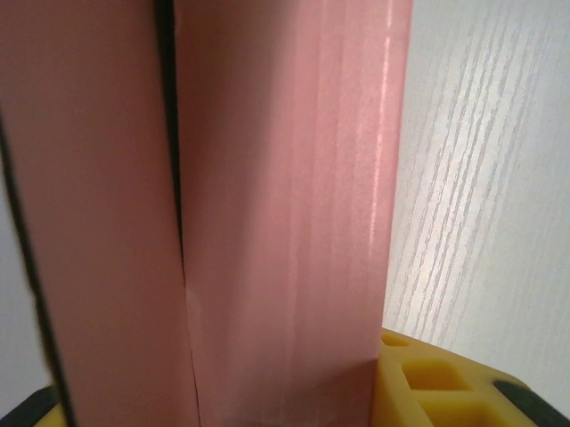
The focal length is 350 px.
Query: Is distance camera to the point at <187, 300> smaller than 10 cm? Yes or no?
Result: yes
Query: Let me know whether the point at <312, 96> is farther from the camera than 3 cm. Yes or no?
Result: yes
Query: Calculate the distance from the point at <312, 96> to the point at <532, 342>. (Unit: centimeters)
Result: 18
Query: The point at <167, 211> or the point at <500, 44>: which one is farther away from the camera?
Result: point at <500, 44>
Query: Guess how far the point at <532, 342> is from the lens. (Unit: centimeters)
Result: 17
Query: Which one is more in the foreground, the point at <97, 353> or the point at <432, 201>?
Result: point at <97, 353>
Query: The point at <167, 211> to the point at <187, 300>, how far in centimeters?
Result: 2
